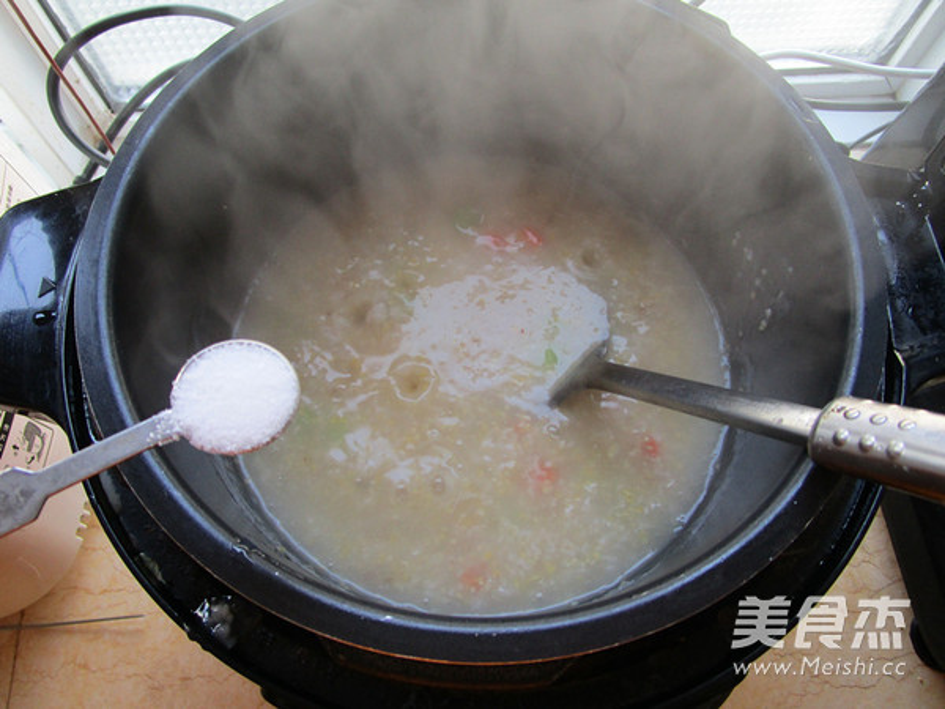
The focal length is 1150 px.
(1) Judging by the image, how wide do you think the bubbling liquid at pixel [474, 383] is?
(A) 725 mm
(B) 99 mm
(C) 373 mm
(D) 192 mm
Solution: D
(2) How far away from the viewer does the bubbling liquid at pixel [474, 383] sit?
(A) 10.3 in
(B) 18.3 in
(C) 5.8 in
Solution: B
